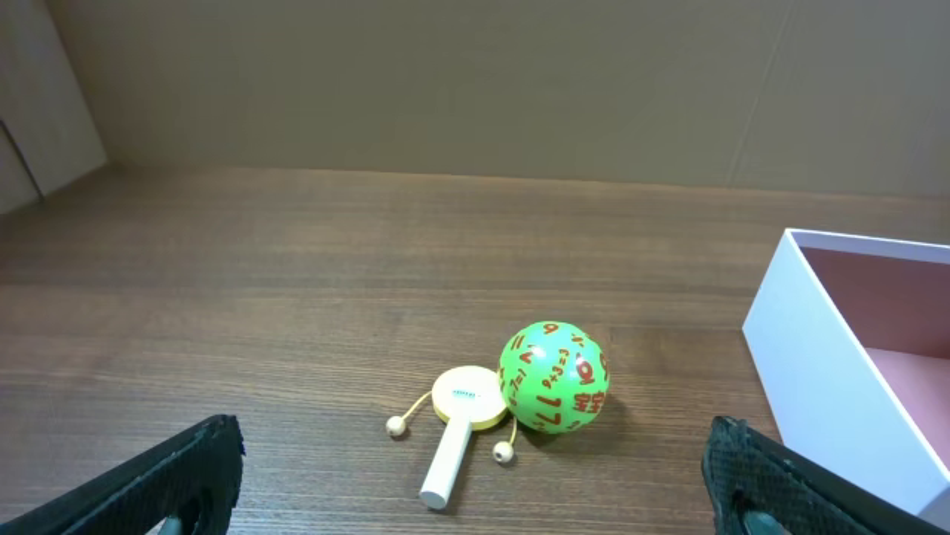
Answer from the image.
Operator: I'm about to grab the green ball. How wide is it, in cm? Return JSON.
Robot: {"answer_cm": 6.1}
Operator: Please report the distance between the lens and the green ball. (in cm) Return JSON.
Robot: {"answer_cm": 26.4}
